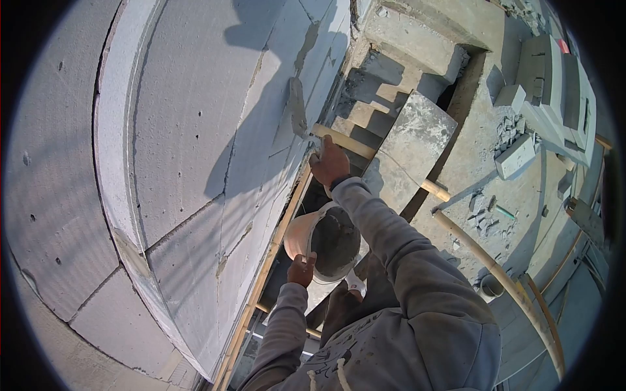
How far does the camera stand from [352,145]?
3.286 feet

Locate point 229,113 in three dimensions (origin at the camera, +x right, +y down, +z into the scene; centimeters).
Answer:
(-11.5, -11.9, 24.3)

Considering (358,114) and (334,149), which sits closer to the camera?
(334,149)

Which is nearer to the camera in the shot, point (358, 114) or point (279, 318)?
point (279, 318)

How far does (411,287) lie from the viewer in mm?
234

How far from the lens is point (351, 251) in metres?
0.750

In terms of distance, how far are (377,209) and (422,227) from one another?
3.449 ft

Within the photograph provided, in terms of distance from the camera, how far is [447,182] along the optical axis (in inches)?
40.87

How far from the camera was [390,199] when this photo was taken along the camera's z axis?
1042 millimetres

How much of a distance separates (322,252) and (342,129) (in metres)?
1.674

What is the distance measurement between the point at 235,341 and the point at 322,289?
77.5cm

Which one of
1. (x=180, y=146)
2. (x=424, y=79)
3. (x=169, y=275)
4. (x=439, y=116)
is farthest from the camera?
(x=424, y=79)

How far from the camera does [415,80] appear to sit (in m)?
1.223

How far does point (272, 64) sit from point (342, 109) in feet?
5.770

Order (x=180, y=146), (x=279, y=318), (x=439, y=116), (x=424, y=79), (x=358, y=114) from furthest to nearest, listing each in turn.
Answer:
(x=358, y=114) → (x=424, y=79) → (x=439, y=116) → (x=279, y=318) → (x=180, y=146)

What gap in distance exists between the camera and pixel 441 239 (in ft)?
3.889

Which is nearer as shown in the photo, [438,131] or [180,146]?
[180,146]

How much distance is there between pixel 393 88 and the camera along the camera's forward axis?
145.5 cm

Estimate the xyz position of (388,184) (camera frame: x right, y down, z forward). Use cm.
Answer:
(40.0, -8.4, 101.1)

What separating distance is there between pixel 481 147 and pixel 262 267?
1577 millimetres

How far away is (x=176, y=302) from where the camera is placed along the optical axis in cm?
26.6

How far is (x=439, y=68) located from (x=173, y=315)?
178.5cm

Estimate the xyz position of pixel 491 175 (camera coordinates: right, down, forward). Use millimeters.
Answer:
(1203, -166, 939)
